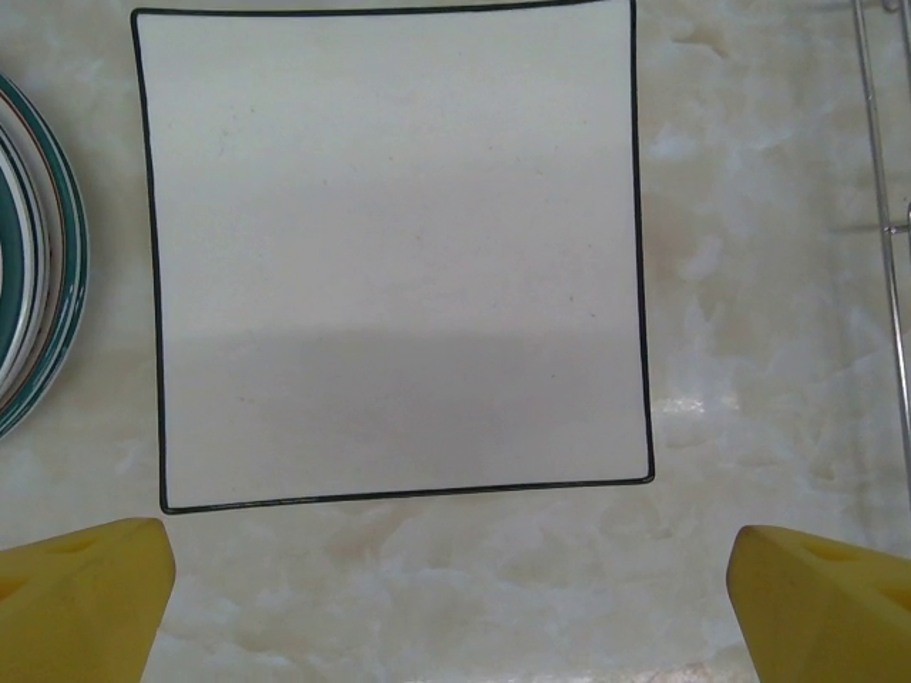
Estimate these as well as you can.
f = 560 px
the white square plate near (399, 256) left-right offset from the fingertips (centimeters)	2.4 to the left
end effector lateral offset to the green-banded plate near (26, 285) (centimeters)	16.4 to the left
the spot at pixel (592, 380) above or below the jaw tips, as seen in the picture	above
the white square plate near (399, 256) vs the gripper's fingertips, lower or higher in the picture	higher
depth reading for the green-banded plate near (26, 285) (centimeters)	21.5
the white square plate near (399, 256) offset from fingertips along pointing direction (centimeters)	18.4
